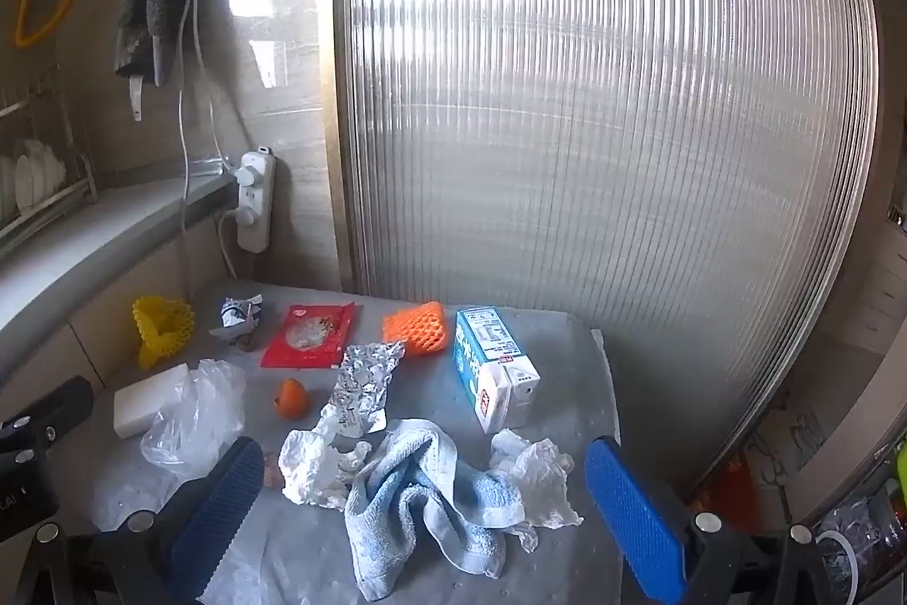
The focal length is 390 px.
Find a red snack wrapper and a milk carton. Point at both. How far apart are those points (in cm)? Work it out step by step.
Red snack wrapper: at (311, 338), depth ~ 43.0 cm
Milk carton: at (499, 378), depth ~ 30.4 cm
Gap across the image ~ 19.0 cm
Depth gap = 43.0 - 30.4 = 12.6 cm
Total distance = sqrt(gap across the image**2 + depth gap**2) = sqrt(19.0**2 + 12.6**2) = 22.8 cm
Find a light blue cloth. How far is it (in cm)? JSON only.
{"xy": [416, 468], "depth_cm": 28.4}
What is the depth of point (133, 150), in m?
0.54
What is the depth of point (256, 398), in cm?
36.5
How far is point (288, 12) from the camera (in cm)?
36.5
